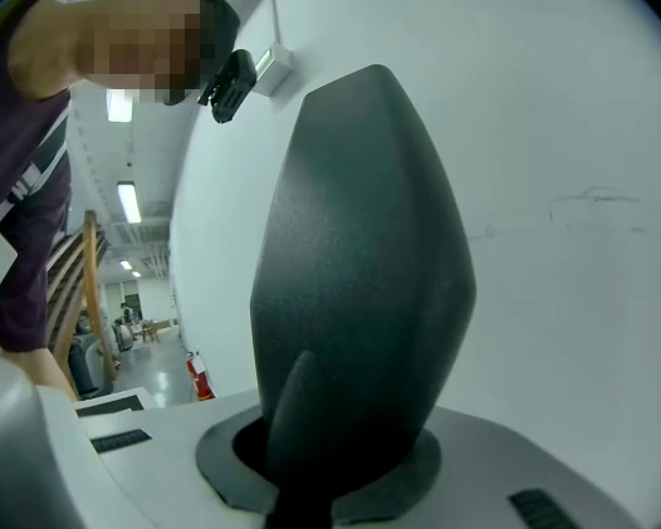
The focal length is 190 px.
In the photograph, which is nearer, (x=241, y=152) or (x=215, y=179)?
(x=241, y=152)

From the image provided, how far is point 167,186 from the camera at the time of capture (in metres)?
2.193

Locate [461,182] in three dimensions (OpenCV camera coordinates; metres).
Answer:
(0.108, -0.069, 0.135)

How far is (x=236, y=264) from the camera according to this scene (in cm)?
46.9

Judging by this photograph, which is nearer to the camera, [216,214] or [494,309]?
[494,309]

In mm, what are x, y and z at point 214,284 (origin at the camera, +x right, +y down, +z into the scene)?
(-442, 70, 649)

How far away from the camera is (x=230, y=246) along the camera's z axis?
19.58 inches

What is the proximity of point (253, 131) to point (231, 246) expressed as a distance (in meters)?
0.302

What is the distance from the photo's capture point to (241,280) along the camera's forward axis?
450mm

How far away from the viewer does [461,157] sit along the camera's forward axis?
132 mm

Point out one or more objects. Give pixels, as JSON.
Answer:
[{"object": "black nozzle", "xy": [365, 273]}]

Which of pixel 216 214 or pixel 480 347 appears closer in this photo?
pixel 480 347

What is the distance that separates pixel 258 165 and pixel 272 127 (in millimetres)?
83

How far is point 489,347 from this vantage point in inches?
4.81

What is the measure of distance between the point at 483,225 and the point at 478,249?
1.9 cm

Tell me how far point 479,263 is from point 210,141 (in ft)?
3.484

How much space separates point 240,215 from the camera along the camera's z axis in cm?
43.9

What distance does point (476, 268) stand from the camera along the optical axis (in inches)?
5.18
